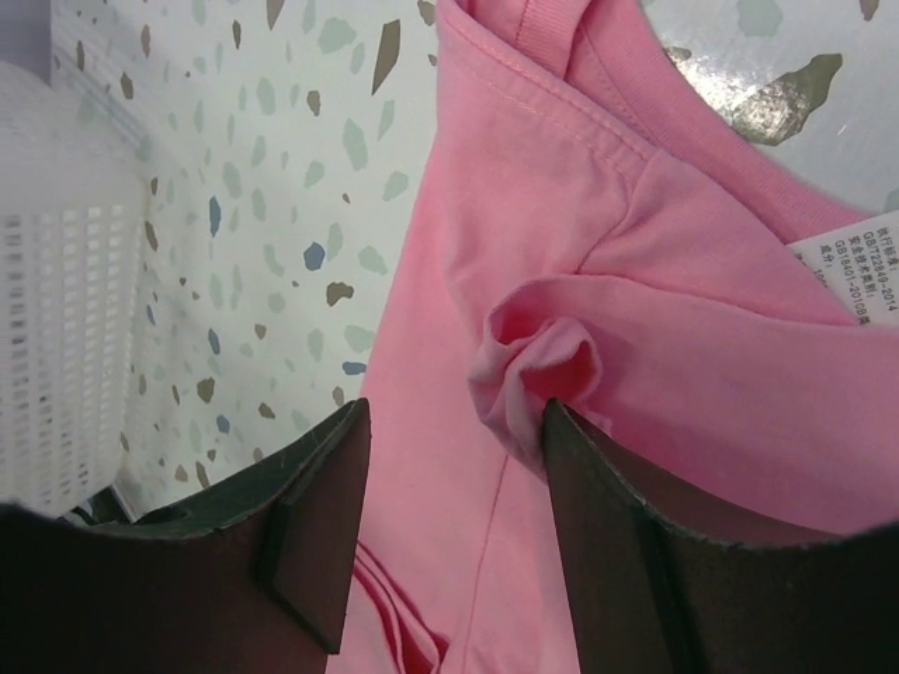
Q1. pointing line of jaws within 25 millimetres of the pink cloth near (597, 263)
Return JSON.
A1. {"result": false}

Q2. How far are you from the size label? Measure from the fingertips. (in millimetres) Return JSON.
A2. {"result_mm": 101}

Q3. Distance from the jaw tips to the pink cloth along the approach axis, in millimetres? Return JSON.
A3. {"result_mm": 34}

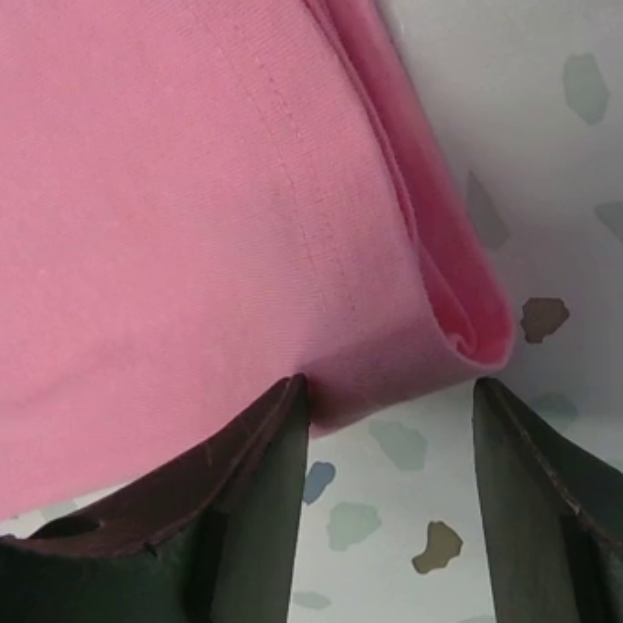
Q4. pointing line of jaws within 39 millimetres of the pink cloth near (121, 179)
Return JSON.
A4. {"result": false}

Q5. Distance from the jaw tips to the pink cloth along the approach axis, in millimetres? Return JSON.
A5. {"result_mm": 35}

